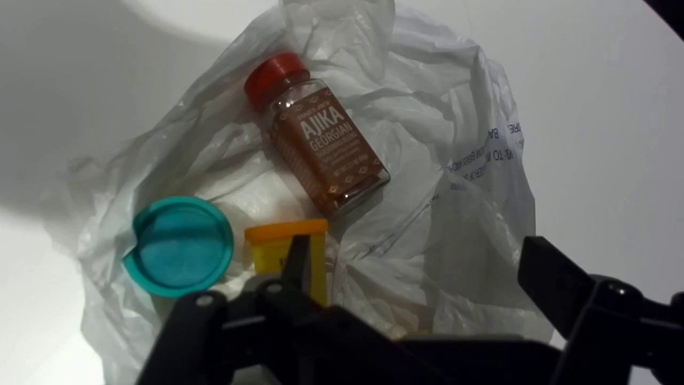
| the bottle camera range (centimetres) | 23.3 |
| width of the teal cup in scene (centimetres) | 4.6 |
